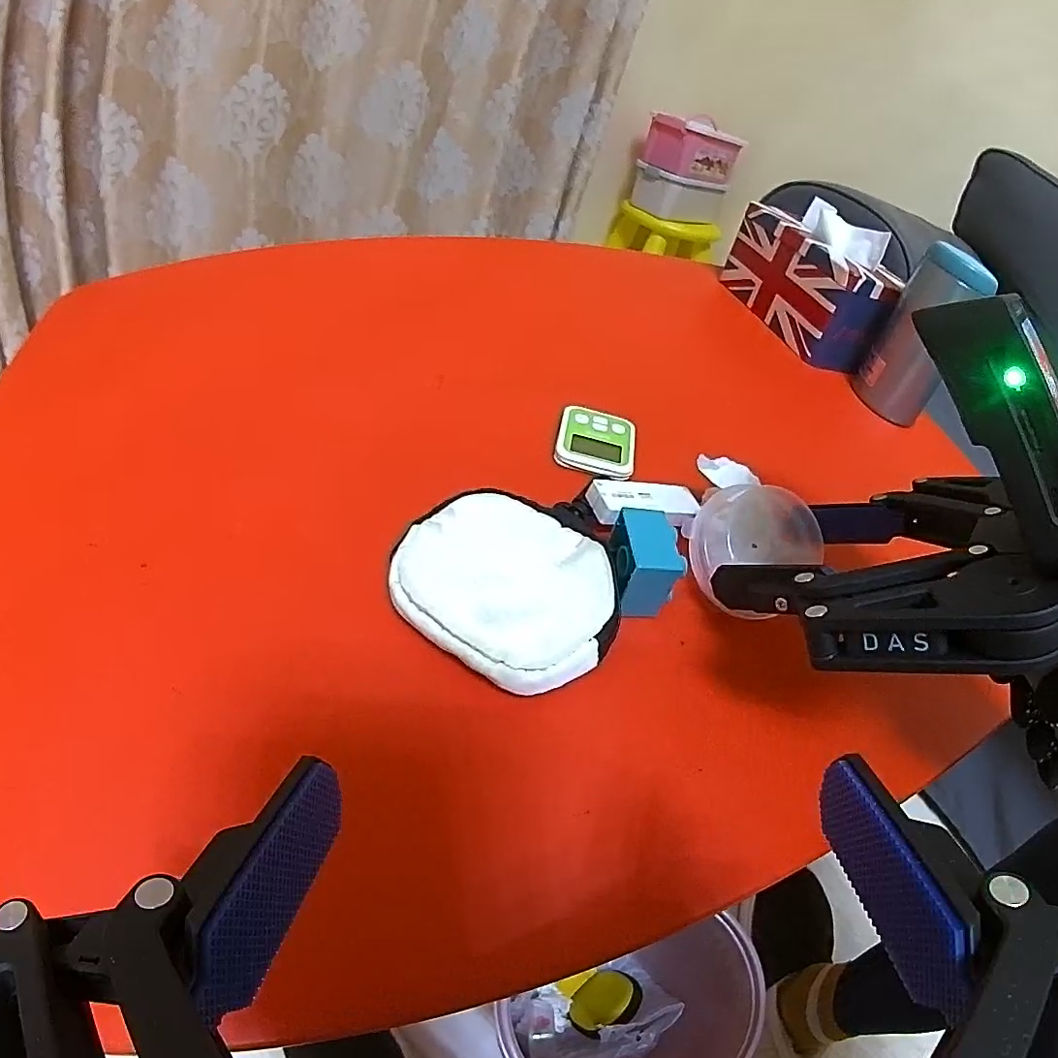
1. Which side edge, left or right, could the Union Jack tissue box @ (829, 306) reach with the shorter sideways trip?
Right.
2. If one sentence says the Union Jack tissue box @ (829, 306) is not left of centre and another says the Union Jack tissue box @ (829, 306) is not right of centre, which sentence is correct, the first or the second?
The first.
